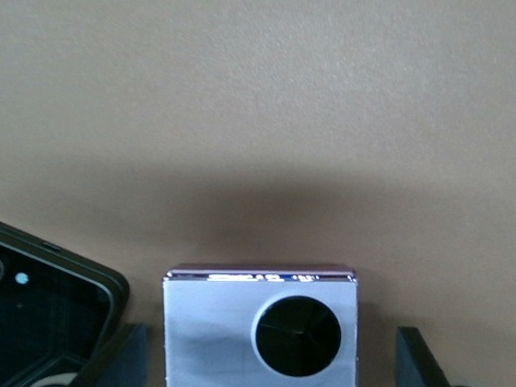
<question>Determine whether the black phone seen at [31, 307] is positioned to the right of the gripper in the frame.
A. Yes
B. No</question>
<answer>B</answer>
